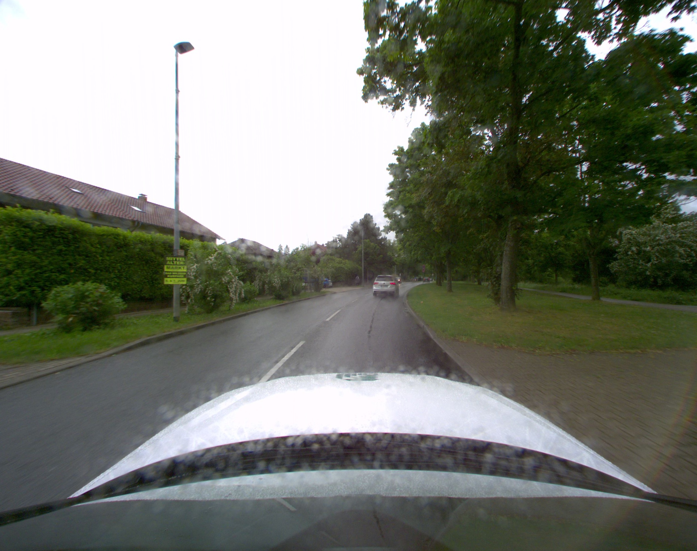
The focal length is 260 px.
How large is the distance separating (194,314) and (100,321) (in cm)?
286

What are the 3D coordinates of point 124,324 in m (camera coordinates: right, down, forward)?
(-6.53, 1.41, 7.42)

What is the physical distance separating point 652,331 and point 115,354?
1212 cm

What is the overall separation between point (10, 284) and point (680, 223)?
34.9 meters

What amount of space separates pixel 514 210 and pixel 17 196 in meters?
23.6

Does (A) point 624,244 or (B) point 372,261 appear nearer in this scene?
(A) point 624,244

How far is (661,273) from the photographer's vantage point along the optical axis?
18487 millimetres

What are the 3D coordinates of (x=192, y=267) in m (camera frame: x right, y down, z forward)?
(-5.94, -0.23, 9.63)

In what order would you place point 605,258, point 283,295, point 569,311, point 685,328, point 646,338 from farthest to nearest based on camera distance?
point 605,258 → point 283,295 → point 569,311 → point 685,328 → point 646,338

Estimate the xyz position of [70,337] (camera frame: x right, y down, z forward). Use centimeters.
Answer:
(-612, 135, 565)

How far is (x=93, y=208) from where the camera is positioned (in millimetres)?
17538

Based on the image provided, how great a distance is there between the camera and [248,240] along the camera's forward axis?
4799 centimetres

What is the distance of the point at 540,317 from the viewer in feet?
26.2

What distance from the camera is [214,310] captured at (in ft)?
33.1

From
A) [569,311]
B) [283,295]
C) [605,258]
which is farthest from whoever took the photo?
[605,258]

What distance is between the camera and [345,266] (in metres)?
39.6

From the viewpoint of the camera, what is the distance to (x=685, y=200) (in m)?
10.3

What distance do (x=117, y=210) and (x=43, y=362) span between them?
802 inches

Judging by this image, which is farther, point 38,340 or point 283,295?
point 283,295

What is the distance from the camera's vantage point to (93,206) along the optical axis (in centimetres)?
1781

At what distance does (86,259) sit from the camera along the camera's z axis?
912cm

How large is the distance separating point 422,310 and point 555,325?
4.58 metres

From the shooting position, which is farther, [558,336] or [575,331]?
[575,331]
